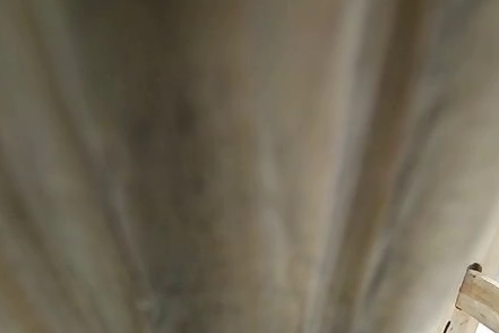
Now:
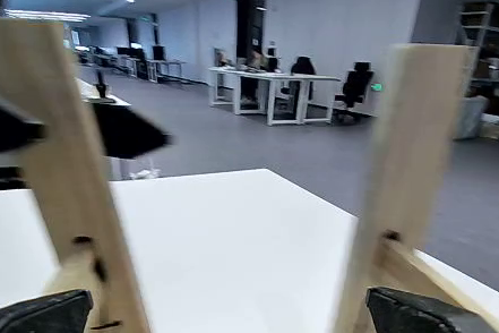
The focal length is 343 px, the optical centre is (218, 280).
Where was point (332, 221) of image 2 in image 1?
hidden
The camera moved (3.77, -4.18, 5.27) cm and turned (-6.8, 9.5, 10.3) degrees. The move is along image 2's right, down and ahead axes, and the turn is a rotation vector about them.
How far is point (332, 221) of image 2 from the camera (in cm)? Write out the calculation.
In image 1: hidden, so can't triangulate
Estimated depth ≈ 56.2 cm
